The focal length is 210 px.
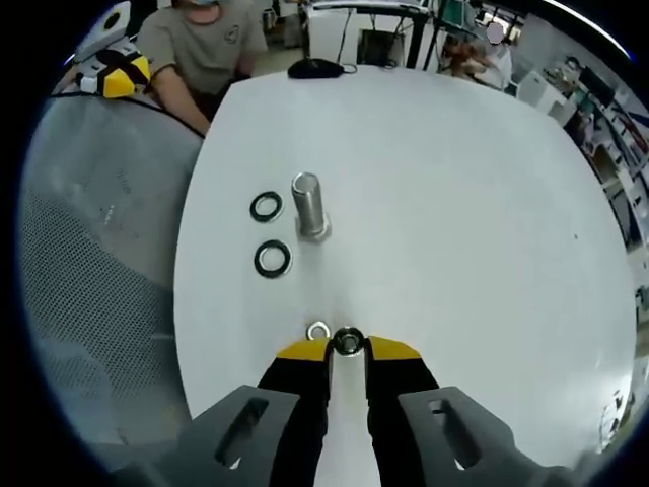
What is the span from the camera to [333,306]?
0.171 meters

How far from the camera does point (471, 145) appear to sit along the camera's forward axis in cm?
26.2

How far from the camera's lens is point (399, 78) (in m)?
0.349

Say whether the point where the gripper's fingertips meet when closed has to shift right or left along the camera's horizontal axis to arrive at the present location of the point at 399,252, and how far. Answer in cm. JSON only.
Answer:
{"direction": "right", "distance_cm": 4.2}

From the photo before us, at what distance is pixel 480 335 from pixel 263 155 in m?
0.311

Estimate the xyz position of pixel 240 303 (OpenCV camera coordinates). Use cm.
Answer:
(-8.8, 5.2, 17.0)

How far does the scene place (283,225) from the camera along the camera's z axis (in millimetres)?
200

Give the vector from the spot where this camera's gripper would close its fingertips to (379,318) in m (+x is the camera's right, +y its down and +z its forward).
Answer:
(0.021, 0.005, 0.040)

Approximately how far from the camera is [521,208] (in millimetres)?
219

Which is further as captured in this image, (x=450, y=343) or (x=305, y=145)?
(x=305, y=145)

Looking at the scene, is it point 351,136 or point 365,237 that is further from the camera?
point 351,136

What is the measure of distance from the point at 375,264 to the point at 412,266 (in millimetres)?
34

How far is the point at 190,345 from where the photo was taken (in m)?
0.150

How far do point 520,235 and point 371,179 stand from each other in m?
0.205

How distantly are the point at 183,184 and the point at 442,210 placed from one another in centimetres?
34.2

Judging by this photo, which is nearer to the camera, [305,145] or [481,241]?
[481,241]

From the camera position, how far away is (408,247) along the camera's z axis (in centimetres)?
19.3

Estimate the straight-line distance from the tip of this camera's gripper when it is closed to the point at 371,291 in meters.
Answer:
0.053

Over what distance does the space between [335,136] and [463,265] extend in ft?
0.707

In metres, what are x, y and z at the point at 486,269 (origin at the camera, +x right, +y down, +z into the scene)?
(0.151, 0.026, 0.185)

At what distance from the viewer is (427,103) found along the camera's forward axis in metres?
0.305

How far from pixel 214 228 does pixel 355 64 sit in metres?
0.480

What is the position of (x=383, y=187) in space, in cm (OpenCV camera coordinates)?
(4.6, -6.1, 22.0)

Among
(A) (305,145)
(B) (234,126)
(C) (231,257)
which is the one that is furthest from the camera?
(B) (234,126)

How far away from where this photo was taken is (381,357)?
8.6 cm

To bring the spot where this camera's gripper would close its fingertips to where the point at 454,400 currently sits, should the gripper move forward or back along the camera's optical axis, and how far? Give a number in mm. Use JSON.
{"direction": "back", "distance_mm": 79}

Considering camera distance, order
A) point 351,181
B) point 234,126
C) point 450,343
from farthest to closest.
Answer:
1. point 234,126
2. point 351,181
3. point 450,343
